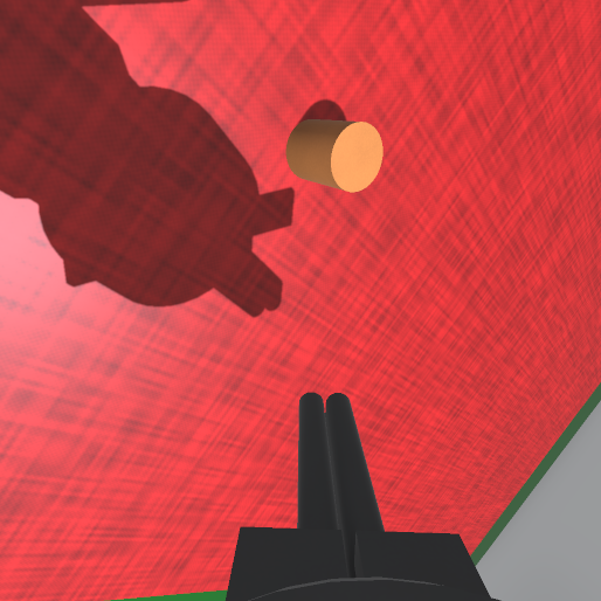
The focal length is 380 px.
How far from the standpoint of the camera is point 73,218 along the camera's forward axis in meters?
0.144

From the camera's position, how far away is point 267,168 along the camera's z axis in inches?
7.01

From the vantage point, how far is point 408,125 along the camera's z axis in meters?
0.212

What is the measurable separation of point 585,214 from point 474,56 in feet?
0.752

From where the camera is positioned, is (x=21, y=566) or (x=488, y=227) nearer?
(x=21, y=566)

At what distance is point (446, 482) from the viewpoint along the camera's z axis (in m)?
0.448

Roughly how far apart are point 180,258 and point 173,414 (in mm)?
87

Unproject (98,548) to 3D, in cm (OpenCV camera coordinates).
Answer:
(-11.5, 14.1, 21.3)

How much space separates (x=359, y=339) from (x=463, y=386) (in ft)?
0.560

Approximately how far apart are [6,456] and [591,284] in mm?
538

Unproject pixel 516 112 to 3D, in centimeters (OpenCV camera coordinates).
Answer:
(14.1, -12.3, 25.6)

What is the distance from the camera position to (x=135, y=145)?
14.5 centimetres

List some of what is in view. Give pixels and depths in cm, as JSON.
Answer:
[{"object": "cylinder", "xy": [336, 153], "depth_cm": 15.3}]

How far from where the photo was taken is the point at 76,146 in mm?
136

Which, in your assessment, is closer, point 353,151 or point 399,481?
point 353,151

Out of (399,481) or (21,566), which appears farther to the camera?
(399,481)

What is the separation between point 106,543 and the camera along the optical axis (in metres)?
0.215

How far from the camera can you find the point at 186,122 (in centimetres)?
15.2
